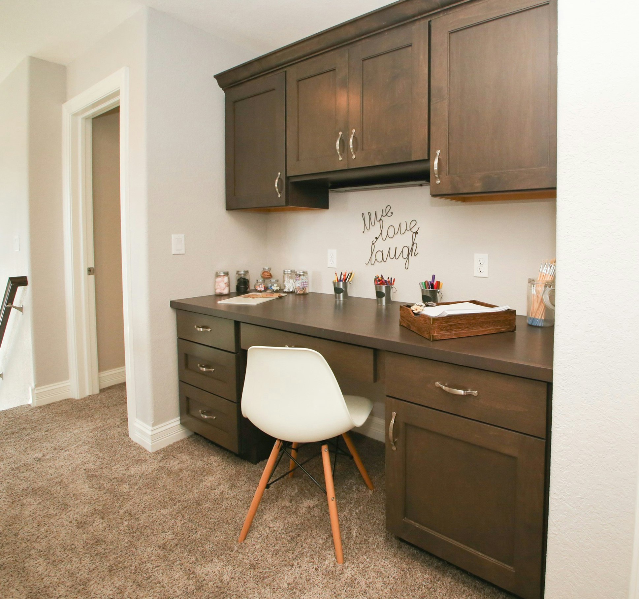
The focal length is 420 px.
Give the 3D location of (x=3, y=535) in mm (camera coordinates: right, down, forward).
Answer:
(-1238, 926, 1650)

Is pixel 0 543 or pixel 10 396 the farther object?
pixel 10 396

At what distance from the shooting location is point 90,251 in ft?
9.83

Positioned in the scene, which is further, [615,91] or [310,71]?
[310,71]

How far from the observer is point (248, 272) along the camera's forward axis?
2.69 meters

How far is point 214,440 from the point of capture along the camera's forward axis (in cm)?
222

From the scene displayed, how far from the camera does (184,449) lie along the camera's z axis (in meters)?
2.32

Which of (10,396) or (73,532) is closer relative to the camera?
(73,532)

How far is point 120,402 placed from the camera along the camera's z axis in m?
2.96

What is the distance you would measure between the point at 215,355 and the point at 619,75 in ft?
6.17

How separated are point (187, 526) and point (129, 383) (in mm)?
1012

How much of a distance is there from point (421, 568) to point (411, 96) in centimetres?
177

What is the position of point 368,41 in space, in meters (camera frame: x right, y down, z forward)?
(0.21, -1.11, 1.81)

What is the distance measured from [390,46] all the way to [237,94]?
40.6 inches

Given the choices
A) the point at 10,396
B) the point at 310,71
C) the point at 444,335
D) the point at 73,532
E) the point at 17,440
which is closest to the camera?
the point at 444,335

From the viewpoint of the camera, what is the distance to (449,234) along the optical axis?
2006 millimetres

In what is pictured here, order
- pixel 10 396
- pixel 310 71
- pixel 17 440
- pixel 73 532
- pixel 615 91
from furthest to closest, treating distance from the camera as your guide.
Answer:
pixel 10 396 → pixel 17 440 → pixel 310 71 → pixel 73 532 → pixel 615 91

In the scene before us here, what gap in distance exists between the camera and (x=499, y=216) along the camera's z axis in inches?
72.8

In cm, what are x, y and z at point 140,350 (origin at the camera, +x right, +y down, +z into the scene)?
(-98, 28, 231)

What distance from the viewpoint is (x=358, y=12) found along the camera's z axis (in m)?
2.13

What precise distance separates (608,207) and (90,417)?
294 centimetres

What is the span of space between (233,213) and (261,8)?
3.56 feet

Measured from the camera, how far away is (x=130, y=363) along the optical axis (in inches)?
93.2
